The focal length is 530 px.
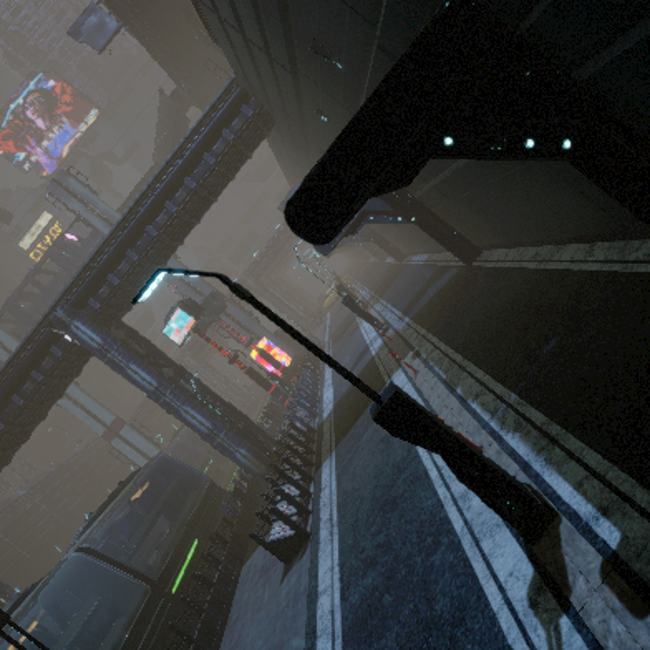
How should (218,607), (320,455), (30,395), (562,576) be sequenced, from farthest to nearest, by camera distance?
(30,395) > (320,455) > (218,607) > (562,576)

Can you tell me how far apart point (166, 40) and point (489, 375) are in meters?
36.7

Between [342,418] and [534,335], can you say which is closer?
[534,335]

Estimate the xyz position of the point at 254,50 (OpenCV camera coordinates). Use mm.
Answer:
(-2130, -8394, 15373)

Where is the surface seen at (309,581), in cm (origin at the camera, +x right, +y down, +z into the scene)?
(-31, 564, 1267)

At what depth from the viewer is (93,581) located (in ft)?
57.4

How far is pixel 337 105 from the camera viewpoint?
15.3m

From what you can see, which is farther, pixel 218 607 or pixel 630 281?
pixel 218 607

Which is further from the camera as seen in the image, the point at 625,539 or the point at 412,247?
the point at 412,247

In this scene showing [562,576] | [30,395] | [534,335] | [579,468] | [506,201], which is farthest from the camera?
[30,395]

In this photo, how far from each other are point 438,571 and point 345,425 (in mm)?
11151

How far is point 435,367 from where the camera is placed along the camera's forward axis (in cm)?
1476

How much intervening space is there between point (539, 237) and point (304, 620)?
406 inches

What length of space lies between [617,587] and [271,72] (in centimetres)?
1602

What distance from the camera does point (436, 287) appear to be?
21.1m

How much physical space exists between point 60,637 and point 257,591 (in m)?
5.05

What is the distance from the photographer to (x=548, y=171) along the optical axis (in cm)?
954

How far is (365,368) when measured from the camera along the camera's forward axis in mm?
22905

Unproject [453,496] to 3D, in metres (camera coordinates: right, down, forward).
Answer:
(2.18, 2.82, 9.25)

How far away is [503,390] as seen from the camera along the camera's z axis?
10.1 meters

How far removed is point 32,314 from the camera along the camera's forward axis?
48338mm

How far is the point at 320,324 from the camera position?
210ft

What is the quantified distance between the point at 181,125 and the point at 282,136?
2535 cm
